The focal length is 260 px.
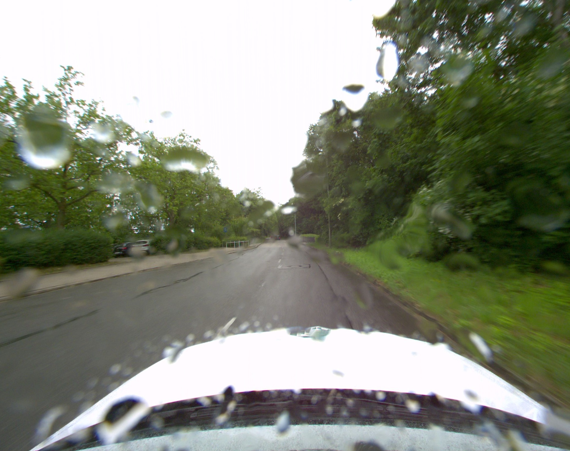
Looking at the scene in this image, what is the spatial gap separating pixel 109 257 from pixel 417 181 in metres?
19.5

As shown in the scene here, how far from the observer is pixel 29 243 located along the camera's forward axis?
1317 centimetres

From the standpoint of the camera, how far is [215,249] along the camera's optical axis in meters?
30.2

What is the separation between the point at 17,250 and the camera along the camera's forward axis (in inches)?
501

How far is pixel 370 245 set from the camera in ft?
52.2

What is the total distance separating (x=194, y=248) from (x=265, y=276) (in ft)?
70.3

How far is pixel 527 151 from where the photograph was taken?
17.5 ft

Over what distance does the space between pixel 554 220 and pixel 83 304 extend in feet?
36.8

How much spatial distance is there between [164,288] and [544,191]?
10386 mm

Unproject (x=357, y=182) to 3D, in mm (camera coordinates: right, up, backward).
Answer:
(5682, 3253, -19330)

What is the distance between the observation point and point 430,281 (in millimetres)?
5677

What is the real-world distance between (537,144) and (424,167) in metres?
2.21

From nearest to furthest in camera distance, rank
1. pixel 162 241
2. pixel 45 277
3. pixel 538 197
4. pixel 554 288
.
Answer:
pixel 554 288, pixel 538 197, pixel 45 277, pixel 162 241

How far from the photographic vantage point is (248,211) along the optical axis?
65.3 m

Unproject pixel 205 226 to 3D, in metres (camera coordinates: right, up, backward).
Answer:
(-10.44, -0.20, -35.50)

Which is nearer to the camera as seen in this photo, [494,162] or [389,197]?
[494,162]

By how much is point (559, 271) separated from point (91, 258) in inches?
831

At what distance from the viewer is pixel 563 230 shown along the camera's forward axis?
16.6 feet

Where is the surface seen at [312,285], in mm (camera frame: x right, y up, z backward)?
(886, -1841, -7793)

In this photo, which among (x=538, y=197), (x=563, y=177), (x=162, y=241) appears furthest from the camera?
(x=162, y=241)

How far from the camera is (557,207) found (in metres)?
5.22

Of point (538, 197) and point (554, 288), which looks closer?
point (554, 288)

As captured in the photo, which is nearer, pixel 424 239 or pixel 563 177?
pixel 563 177
